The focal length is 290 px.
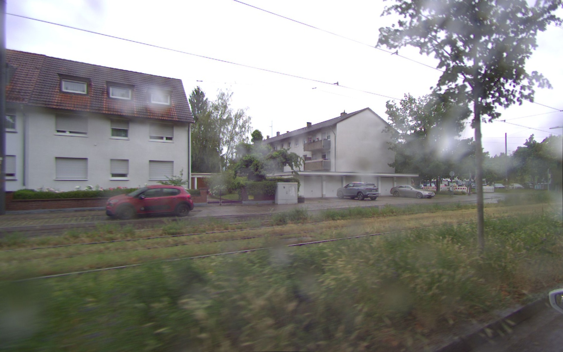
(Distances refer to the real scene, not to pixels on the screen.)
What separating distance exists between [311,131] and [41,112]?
1254 inches

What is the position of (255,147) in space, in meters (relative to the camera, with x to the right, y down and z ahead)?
(-2.21, -2.31, 22.86)

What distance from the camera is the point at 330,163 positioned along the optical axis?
129 feet

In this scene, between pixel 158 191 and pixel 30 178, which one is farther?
pixel 30 178

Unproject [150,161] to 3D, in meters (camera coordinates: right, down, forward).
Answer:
(-10.16, -1.24, 21.99)

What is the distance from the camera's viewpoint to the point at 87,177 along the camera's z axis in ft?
65.0

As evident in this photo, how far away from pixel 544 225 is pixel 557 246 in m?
1.26

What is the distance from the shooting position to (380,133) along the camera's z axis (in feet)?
140

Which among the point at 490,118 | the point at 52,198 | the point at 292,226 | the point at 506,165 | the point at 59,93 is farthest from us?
the point at 506,165

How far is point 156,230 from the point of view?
9.34 metres

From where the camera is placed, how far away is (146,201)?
13666mm

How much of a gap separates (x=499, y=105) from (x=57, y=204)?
18.7 m

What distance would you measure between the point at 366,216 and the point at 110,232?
31.6 ft

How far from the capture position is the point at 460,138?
36.4 m

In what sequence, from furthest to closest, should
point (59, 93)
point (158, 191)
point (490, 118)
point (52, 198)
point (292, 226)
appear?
point (59, 93) > point (52, 198) > point (158, 191) > point (292, 226) > point (490, 118)

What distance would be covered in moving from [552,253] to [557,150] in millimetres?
66849

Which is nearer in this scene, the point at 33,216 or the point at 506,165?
the point at 33,216

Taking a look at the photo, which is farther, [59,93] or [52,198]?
[59,93]

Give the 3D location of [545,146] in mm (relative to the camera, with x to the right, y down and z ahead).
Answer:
(46058, -5336, 50802)

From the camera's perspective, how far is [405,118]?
4149cm

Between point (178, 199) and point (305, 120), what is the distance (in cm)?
3835

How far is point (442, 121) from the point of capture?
122 feet

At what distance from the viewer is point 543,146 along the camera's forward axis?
50.2m
